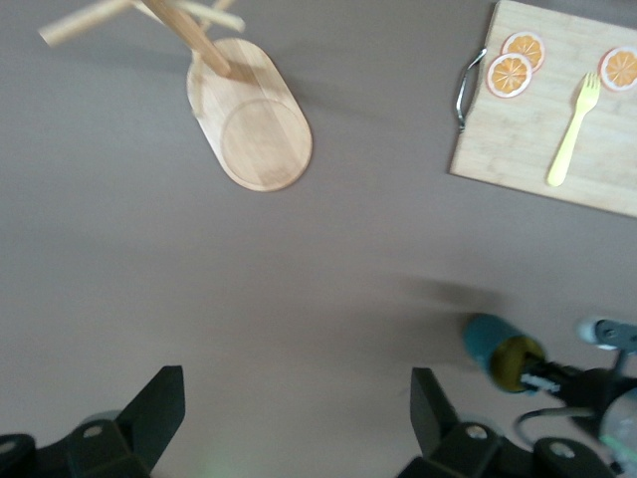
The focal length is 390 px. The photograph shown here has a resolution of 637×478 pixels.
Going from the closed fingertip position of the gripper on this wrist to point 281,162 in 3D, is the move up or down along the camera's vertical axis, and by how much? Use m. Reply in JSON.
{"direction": "up", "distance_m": 0.178}

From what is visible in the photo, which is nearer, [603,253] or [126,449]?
[126,449]

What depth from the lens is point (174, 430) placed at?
139mm

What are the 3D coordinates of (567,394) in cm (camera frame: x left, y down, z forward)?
(-25.3, 15.5, 39.2)

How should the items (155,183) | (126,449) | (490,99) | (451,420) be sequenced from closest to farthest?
(126,449) < (451,420) < (490,99) < (155,183)

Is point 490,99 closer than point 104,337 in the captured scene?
Yes

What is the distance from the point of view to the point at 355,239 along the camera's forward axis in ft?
1.909

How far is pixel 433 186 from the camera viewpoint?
56.9 cm

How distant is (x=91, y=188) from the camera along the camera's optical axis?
57.1 cm

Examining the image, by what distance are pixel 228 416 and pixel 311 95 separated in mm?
521

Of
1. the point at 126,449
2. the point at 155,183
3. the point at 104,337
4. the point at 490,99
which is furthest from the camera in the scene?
the point at 104,337

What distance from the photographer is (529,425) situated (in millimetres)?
631

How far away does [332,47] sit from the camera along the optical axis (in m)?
0.538

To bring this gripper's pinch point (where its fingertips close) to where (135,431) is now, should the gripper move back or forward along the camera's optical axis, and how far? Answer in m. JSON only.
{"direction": "back", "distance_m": 0.050}

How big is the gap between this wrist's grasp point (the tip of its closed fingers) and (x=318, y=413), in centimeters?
51.2

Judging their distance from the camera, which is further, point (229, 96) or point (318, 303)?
point (318, 303)

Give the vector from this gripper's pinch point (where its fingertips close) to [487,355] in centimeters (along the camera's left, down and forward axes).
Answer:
(-23.0, 8.6, 34.6)

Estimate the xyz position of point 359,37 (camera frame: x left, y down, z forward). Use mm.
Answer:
(-53, -288, 536)

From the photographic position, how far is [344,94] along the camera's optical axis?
54.8 centimetres

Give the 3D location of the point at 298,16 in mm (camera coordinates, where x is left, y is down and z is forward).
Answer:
(33, -315, 532)

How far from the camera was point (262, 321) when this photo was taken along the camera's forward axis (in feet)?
1.979

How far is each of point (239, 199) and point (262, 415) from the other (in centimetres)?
35.3

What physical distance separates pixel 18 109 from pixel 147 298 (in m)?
0.329

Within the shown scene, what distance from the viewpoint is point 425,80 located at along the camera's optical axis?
54.5 centimetres

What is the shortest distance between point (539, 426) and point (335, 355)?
361 millimetres

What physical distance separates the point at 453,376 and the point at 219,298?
393 mm

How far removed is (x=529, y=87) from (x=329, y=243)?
35.4 centimetres
